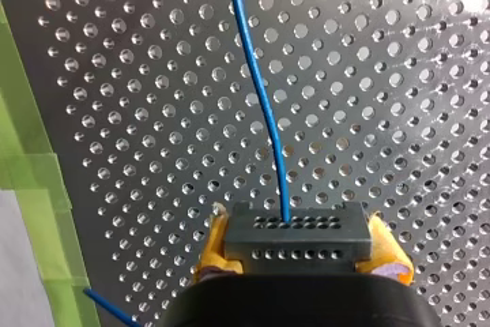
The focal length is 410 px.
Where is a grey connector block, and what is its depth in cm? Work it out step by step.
Position in the image: (317, 244)
Opposite edges: (225, 238), (369, 238)
Size in the image = 369 - 225 = 144 px
Real size ~ 4.0 cm
Depth = focal length * real size / size in the image = 410 * 4.0 / 144 = 11.4 cm
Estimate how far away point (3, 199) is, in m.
0.321
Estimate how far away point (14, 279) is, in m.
0.349
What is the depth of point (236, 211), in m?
0.128
